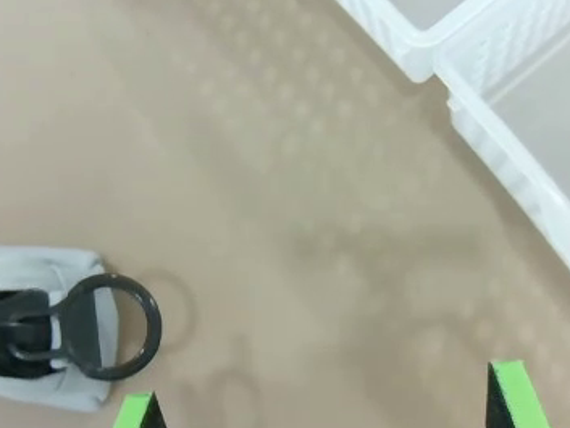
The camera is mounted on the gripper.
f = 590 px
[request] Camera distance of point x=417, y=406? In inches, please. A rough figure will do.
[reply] 10 in
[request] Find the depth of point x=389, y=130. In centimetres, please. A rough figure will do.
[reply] 26 cm
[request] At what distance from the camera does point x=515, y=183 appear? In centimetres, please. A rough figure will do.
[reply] 23 cm
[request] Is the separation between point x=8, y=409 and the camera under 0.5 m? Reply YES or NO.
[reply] YES
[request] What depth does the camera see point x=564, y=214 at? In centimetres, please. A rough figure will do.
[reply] 17 cm
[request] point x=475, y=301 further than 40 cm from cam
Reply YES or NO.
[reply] NO
